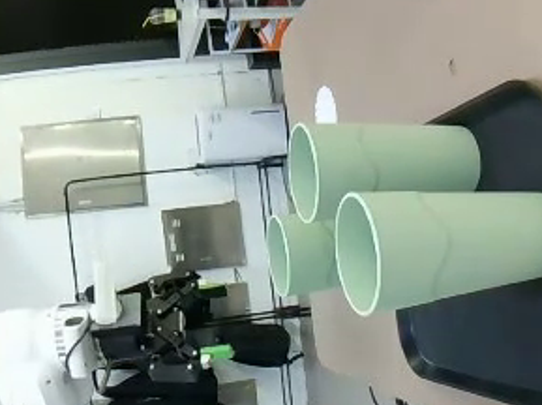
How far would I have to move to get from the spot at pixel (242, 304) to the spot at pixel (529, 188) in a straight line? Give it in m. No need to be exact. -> 3.9
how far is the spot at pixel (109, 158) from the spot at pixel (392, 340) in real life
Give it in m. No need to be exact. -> 3.6
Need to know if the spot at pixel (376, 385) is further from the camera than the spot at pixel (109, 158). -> No.
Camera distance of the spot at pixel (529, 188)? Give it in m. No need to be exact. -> 0.5
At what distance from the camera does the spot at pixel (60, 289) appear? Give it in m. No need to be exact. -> 4.1
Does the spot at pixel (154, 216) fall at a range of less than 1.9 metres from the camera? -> No.
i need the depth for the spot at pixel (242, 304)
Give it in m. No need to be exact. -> 4.3
